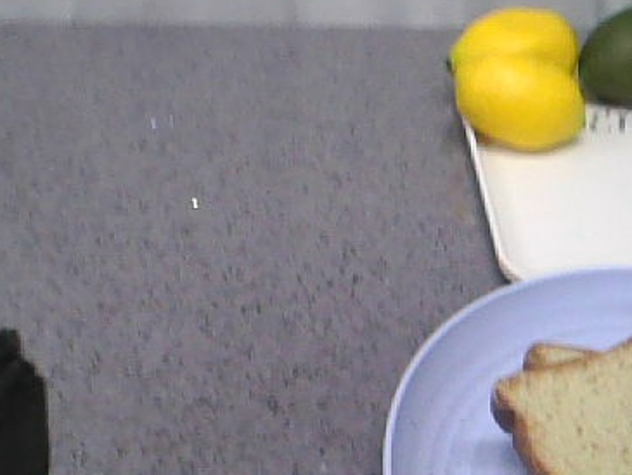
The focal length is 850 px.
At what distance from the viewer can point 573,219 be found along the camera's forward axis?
1.471 ft

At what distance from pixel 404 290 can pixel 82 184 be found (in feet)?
0.656

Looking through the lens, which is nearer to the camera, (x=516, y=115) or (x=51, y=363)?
(x=51, y=363)

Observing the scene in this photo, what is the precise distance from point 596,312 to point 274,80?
1.039 feet

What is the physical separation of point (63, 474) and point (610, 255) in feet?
0.891

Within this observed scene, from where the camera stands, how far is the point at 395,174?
0.491 metres

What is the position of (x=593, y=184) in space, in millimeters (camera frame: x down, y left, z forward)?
(-30, -158, 477)

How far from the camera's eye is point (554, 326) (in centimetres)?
35.7

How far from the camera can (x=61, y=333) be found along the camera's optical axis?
384mm

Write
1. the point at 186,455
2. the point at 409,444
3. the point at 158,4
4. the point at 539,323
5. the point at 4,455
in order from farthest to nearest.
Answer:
the point at 158,4
the point at 539,323
the point at 186,455
the point at 409,444
the point at 4,455

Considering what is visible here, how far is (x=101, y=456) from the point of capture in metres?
0.328

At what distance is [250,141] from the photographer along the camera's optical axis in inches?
20.72

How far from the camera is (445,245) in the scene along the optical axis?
433mm

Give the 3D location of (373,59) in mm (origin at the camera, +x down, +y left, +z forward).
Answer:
(-132, -43, 628)

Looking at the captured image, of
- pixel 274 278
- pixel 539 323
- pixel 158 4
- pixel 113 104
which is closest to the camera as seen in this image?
pixel 539 323

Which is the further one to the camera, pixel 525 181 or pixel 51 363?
pixel 525 181

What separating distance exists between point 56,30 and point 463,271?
0.422m

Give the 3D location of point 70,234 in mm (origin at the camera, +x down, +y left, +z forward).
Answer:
(-2, 126, 446)

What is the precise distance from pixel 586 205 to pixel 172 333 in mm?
233

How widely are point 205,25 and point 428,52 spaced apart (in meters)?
0.185

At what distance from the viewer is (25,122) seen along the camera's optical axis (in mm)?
549

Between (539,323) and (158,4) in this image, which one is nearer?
(539,323)

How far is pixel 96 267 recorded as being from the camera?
16.68 inches
